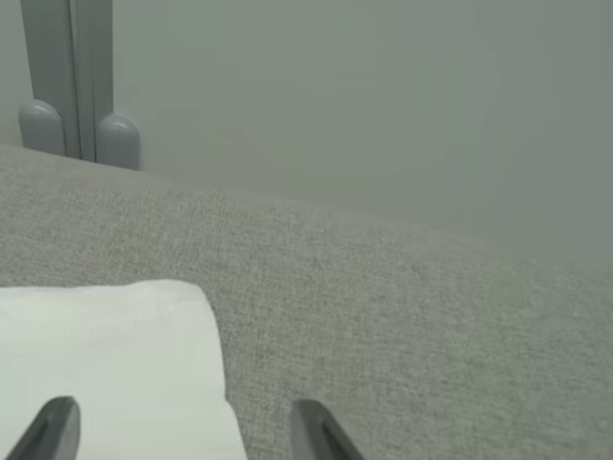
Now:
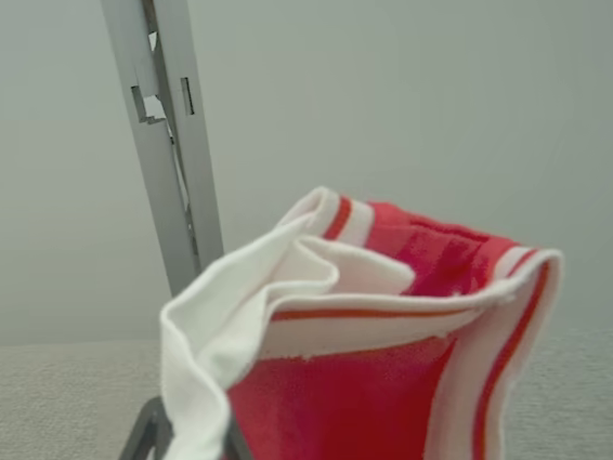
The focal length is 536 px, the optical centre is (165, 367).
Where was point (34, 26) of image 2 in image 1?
out of view
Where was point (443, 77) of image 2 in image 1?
out of view
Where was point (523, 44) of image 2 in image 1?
out of view
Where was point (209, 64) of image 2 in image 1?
out of view
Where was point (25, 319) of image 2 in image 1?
out of view
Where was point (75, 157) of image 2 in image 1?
out of view
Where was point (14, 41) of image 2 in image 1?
out of view
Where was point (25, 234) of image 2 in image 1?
out of view
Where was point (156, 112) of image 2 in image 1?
out of view
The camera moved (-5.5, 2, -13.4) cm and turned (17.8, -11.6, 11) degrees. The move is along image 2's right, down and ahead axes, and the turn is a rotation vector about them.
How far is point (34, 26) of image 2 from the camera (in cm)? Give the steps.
Match in image 1: out of view, so can't triangulate
Depth ≈ 51.4 cm
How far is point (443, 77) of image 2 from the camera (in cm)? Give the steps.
Match in image 1: out of view, so can't triangulate
Depth ≈ 47.1 cm
